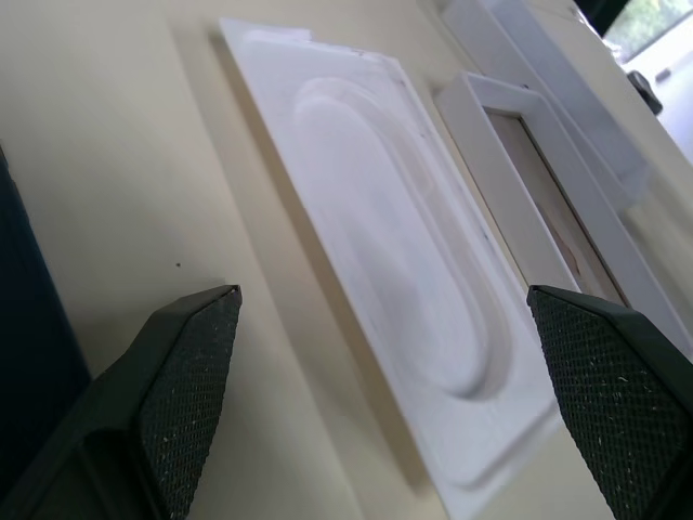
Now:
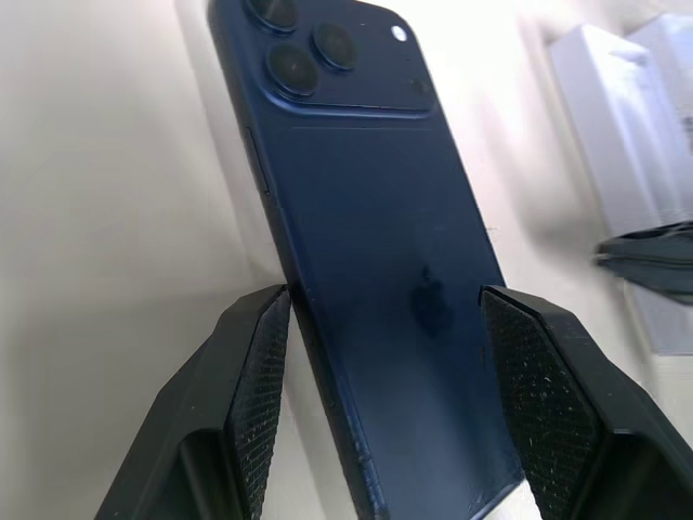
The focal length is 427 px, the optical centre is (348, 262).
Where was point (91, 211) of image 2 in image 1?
out of view
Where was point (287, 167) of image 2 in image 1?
out of view
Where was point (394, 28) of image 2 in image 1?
out of view
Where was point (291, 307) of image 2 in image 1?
on the gripper
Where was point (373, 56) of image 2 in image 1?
out of view
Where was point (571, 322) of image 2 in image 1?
on the gripper
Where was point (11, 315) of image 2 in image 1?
out of view
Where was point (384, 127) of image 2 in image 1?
out of view
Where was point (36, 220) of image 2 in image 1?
out of view
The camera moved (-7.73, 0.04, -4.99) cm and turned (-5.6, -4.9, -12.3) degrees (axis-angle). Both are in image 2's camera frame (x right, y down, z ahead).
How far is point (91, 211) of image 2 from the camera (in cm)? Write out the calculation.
In image 1: out of view, so can't triangulate
Depth ≈ 9.3 cm
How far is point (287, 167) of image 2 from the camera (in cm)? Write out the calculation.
In image 1: out of view, so can't triangulate
Depth ≈ 10.8 cm
